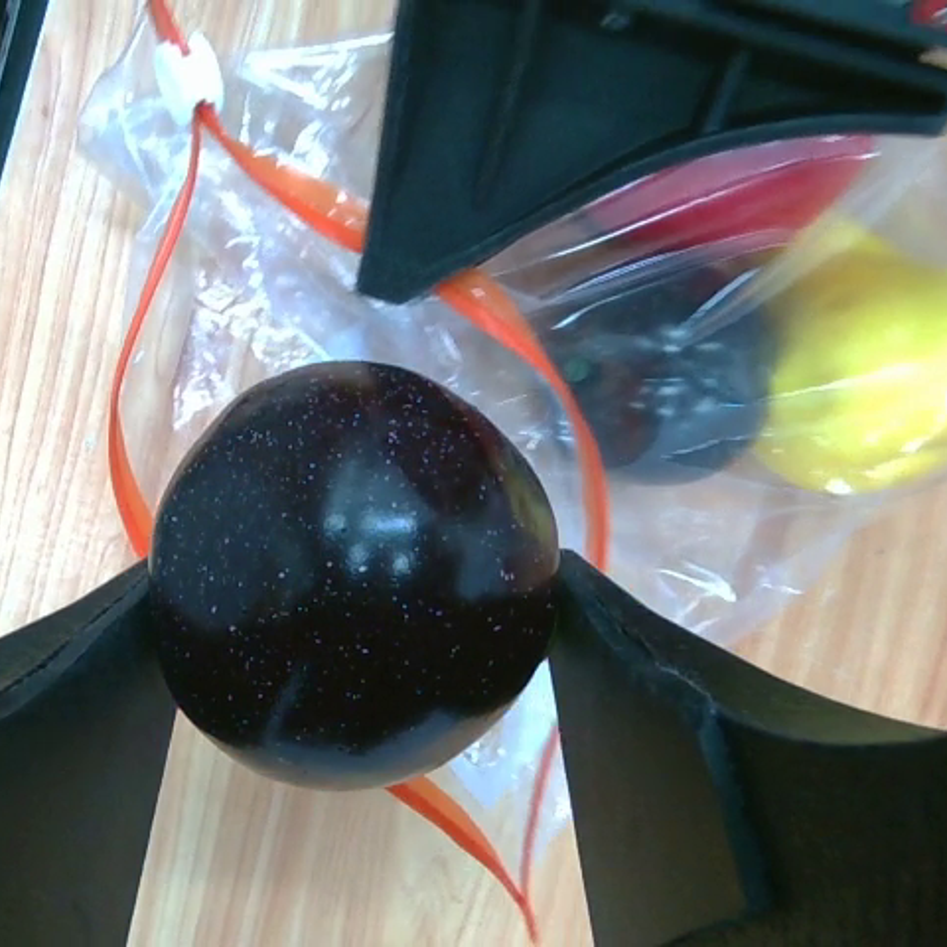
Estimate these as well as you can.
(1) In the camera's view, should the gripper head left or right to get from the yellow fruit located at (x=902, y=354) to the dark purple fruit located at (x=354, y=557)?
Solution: left
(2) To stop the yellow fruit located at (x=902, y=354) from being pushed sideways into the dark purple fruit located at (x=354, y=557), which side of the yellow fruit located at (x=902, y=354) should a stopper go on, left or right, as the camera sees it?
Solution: left
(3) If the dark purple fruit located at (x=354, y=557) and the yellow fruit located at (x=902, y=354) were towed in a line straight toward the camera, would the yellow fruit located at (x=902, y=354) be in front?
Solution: no
